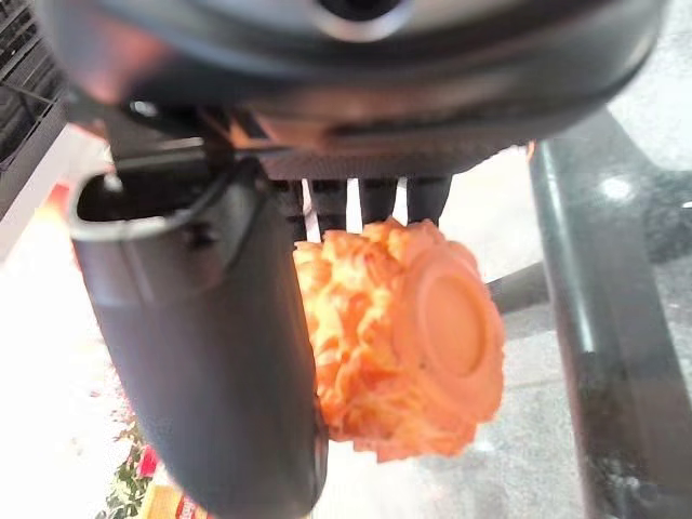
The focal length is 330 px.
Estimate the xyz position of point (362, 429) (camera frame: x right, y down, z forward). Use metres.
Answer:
(0.005, 0.038, 0.079)

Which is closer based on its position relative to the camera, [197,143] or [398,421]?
[197,143]

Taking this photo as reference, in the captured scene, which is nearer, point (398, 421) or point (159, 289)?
point (159, 289)

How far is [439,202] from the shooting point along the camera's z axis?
0.107 m

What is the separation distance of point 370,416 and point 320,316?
27mm

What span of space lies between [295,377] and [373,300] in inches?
1.14

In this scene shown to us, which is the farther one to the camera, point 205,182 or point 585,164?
point 585,164

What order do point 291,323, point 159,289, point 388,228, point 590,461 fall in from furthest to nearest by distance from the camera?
point 590,461
point 388,228
point 291,323
point 159,289

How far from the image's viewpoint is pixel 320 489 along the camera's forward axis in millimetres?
80

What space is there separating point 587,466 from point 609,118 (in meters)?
0.212

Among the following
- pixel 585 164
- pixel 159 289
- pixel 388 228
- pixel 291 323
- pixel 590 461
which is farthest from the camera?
pixel 585 164

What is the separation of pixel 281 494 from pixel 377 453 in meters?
0.027

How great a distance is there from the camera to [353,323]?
8.2cm

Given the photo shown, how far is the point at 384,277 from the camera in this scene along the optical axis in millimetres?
86

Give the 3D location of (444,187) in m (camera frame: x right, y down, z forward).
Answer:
(0.032, -0.026, 0.103)

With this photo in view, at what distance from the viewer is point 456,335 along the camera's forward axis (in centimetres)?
8.8

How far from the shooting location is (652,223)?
0.568ft

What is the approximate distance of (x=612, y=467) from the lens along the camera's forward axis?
0.154 m

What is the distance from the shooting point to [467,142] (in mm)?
60

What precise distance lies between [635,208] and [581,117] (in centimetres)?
17.6

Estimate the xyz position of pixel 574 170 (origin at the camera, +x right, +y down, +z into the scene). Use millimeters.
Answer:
(160, -69, 226)

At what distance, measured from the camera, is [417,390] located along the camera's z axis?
7.8 centimetres
